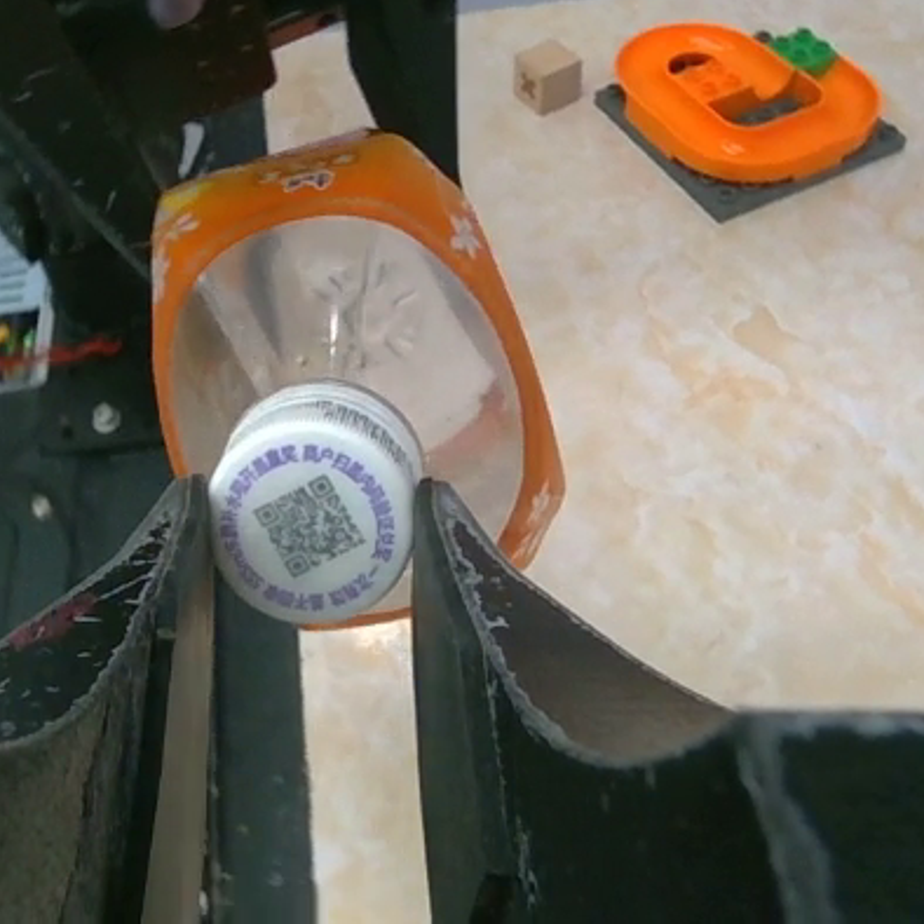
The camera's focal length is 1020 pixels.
Question: Which is safer from a crop that removes the top part of the photo, the bottle at (x=268, y=313) or the white cap at (x=315, y=477)?
Answer: the white cap

Question: Which would hide a larger part of the camera image when carried close to the lens, the white cap at (x=315, y=477) or the bottle at (x=268, y=313)?
Answer: the bottle

Question: If your backpack had only a little room left, which would be easier to squeeze in: the white cap at (x=315, y=477) or the bottle at (x=268, y=313)?
Answer: the white cap

